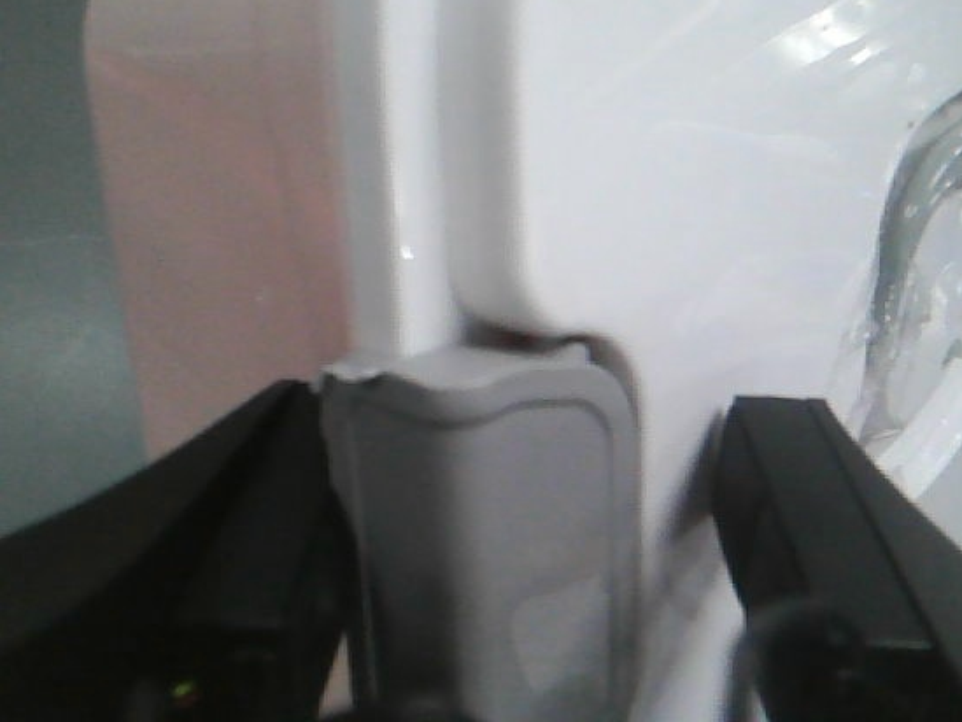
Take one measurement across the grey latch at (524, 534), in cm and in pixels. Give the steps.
Physical size ≈ 3.2 cm
Endpoints: (354, 542), (641, 529)
Size in pixels = √((641 - 354)² + (542 - 529)²) = 287 px
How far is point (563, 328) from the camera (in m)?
0.090
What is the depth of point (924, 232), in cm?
16.6
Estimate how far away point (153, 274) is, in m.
0.136
